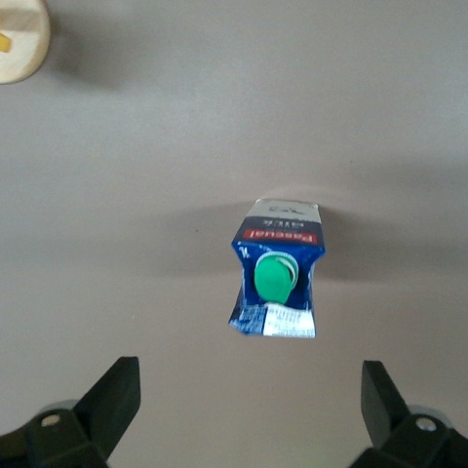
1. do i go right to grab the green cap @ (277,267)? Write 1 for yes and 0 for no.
1
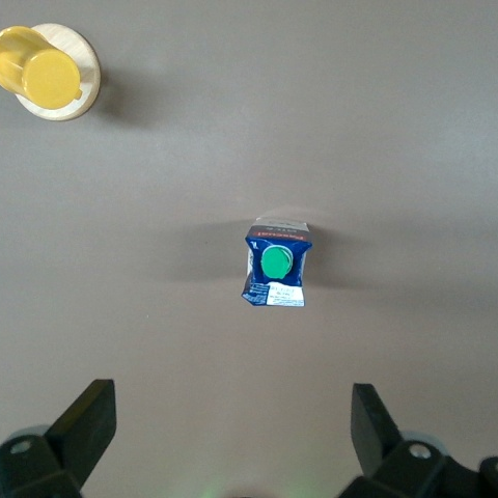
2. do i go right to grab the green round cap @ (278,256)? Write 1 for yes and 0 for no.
1
